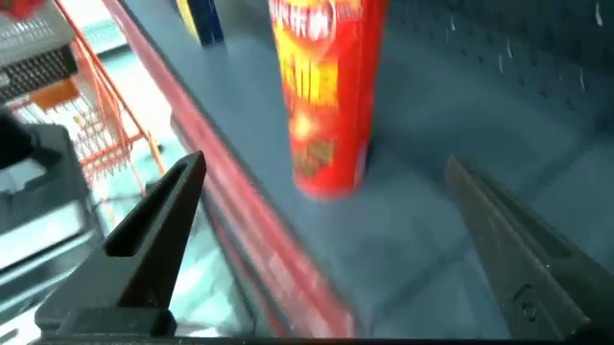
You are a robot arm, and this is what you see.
In terms of distance from the camera, by what margin does pixel (592, 220) exceed pixel (102, 255) (cm)? Round it. Answer in a sentence.
The camera's distance to pixel (592, 220) is greater than its distance to pixel (102, 255) by 18cm.
Pixel (538, 100) — depth (cm)? Round it. Answer in a sentence.
As far as I can tell, pixel (538, 100) is 33cm from the camera.
What distance separates pixel (601, 228) from pixel (538, 100) (cm)? Round it. Answer in a sentence.
In the real scene, pixel (601, 228) and pixel (538, 100) are separated by 15cm, point to point.
how far is it pixel (271, 115) to pixel (397, 322)
(in cm) Round it. Answer in a sentence.
The distance of pixel (271, 115) from pixel (397, 322) is about 24cm.
When you look at this picture and think about how far things are from the camera, which would you say is nearer, pixel (271, 115) or pixel (601, 228)? Answer in a sentence.
Of pixel (271, 115) and pixel (601, 228), the lower depth value goes to pixel (601, 228).
